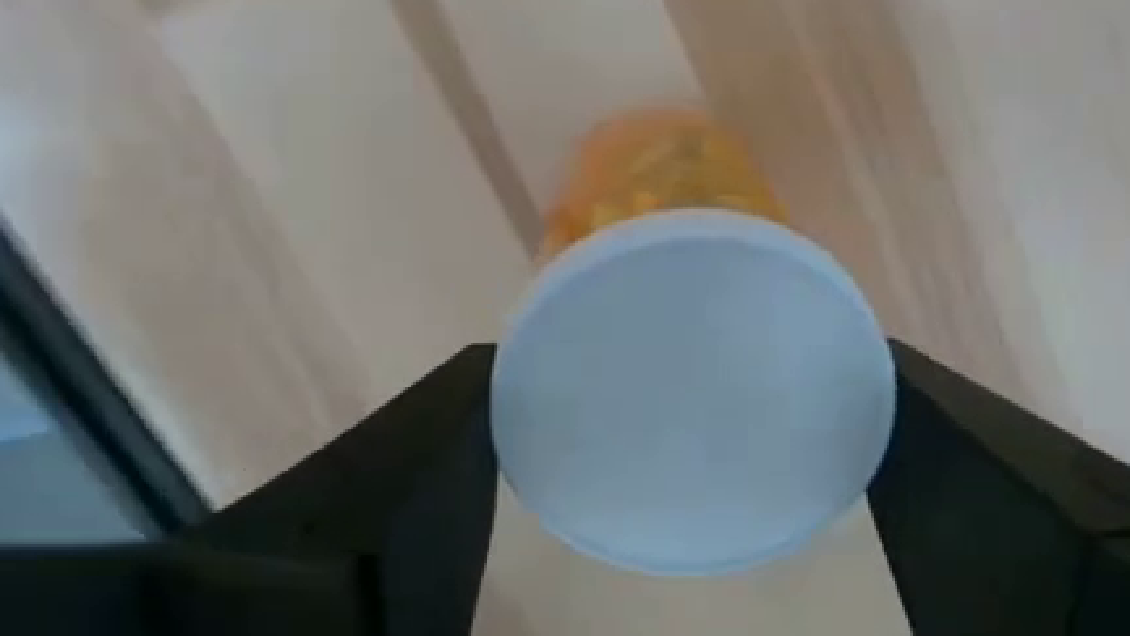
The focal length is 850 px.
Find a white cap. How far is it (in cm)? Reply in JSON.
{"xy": [694, 365], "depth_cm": 9.2}
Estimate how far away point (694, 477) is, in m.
0.097
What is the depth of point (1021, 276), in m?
0.163
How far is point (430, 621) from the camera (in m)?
0.079
